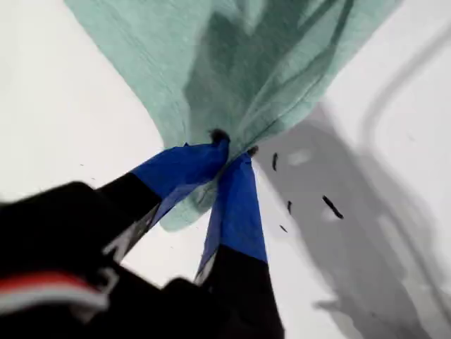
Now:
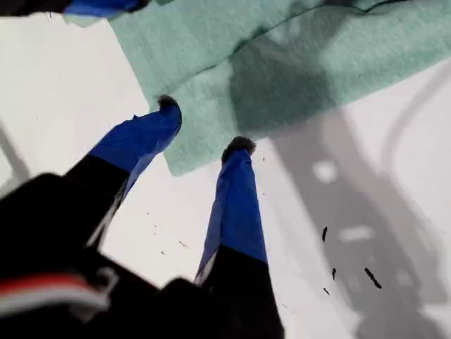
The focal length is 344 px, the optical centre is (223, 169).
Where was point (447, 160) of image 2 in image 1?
[407, 44]
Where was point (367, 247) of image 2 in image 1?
[322, 172]
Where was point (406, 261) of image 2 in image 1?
[367, 183]
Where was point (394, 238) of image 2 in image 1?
[351, 156]
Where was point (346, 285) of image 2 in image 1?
[303, 220]
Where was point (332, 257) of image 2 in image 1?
[286, 189]
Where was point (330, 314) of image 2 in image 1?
[290, 254]
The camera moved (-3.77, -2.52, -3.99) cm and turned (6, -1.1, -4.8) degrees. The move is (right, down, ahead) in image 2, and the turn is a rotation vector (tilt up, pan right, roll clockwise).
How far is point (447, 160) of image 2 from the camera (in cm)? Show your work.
In image 1: (407, 44)
Lens distortion: small
Without the rotation = (407, 44) rotated by (-6, 1.1, 4.8) degrees = (418, 98)
Disparity in y = 98 - 160 = -62 px
Pixels from centre = 98 - 169 = -71 px
Depth = (focal length * move down - pixels from centre * move ahead) / disparity = (344 * (-2.52) - (-71) * (-3.99)) / (-62) = (-866.88 - 283.29) / (-62) = -1150.17 / (-62) = 18.6 cm
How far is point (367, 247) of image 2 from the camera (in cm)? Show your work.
In image 1: (322, 172)
Lens distortion: small
Without the rotation = (322, 172) rotated by (-6, 1.1, 4.8) degrees = (328, 217)
Disparity in x = 328 - 367 = -39 px
Pixels from centre = 328 - 223 = 105 px
Depth = (focal length * move right - pixels from centre * move ahead) / disparity = (344 * (-3.77) - 105 * (-3.99)) / (-39) = (-1296.88 - (-418.95)) / (-39) = -877.93 / (-39) = 22.5 cm
